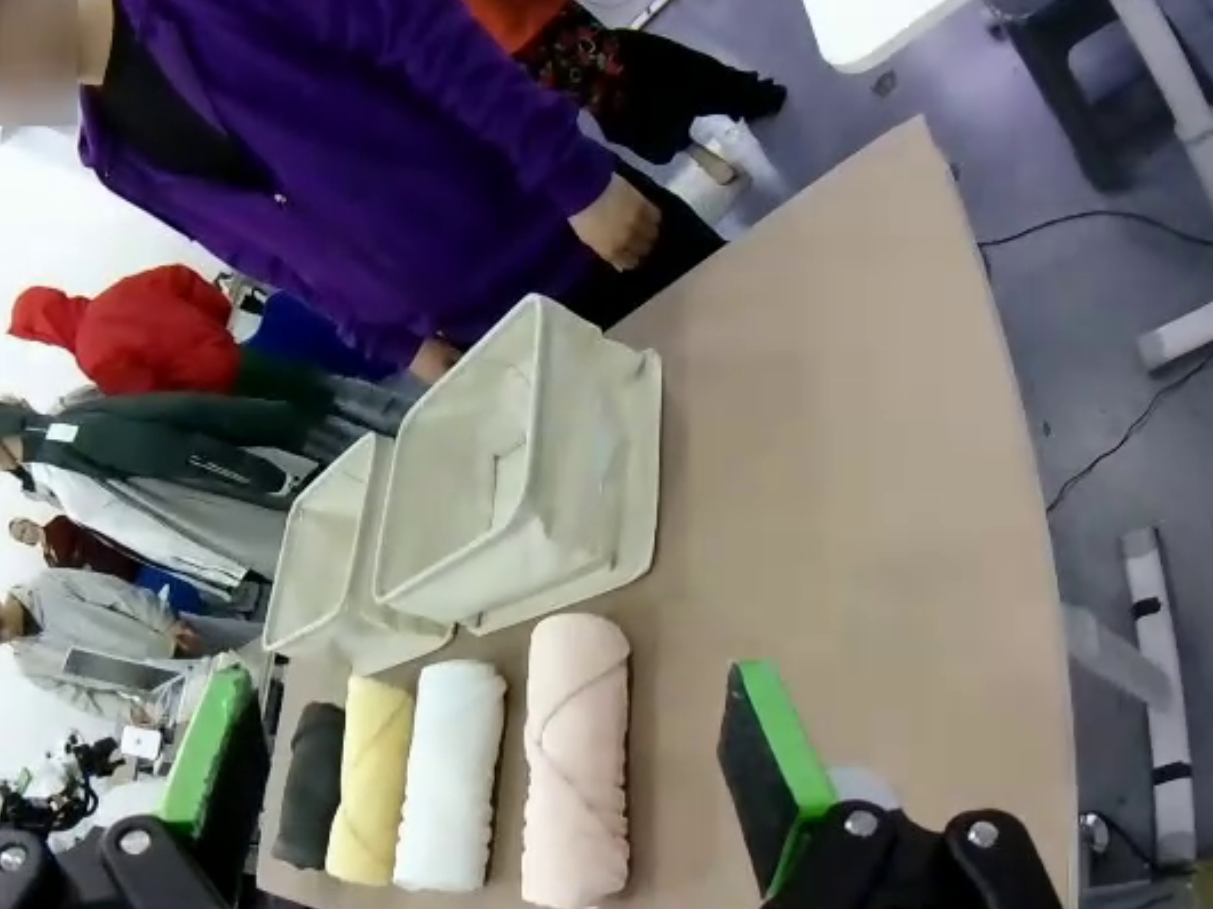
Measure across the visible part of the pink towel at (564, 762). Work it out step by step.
True size ≈ 6.8 cm
Opposite edges: (529, 762), (623, 762)
Size in the image = 623 − 529 = 94 px
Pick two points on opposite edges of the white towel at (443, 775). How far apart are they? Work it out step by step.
True size ≈ 7.6 cm
Opposite edges: (409, 771), (493, 781)
Size in the image = √((493 − 409)² + (781 − 771)²) = 85 px
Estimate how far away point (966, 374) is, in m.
0.453
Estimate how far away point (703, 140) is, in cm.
225.7
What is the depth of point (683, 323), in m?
0.725
